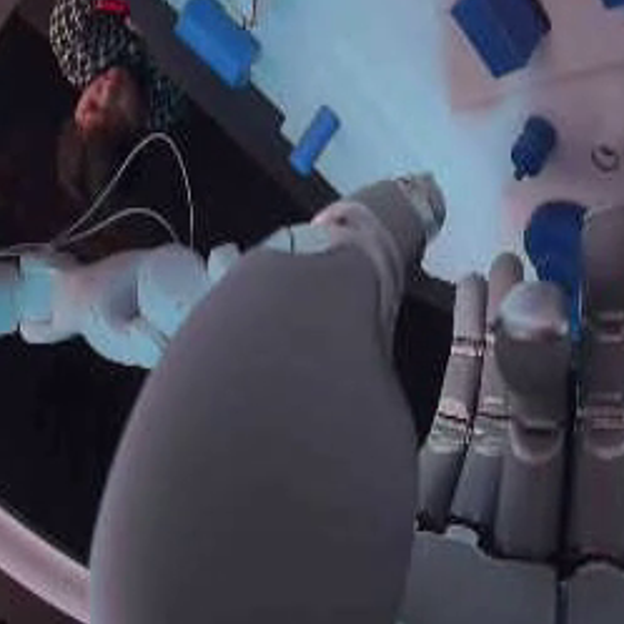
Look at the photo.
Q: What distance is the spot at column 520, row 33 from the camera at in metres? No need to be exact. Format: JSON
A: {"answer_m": 0.07}
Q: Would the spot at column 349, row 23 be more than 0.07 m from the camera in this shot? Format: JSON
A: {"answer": true}
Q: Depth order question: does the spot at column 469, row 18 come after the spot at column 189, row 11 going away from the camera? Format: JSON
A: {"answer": false}
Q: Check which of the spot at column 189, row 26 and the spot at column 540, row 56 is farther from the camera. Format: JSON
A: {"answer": "spot at column 189, row 26"}
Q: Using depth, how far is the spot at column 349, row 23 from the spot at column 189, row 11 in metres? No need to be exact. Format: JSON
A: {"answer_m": 0.14}
